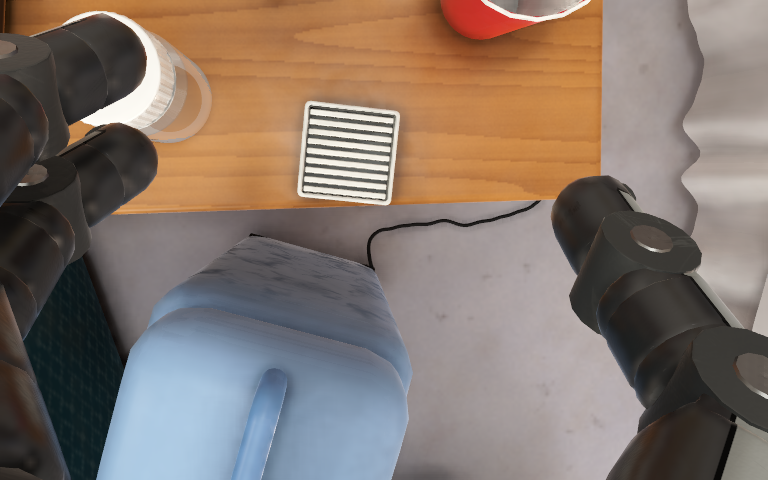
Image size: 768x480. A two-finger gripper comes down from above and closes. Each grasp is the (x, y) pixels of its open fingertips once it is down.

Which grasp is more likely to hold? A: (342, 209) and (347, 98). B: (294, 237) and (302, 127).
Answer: A

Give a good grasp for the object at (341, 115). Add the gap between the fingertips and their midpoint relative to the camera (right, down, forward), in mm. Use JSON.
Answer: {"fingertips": [[286, 147], [409, 160]], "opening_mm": 88, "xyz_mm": [-26, -61, 423]}

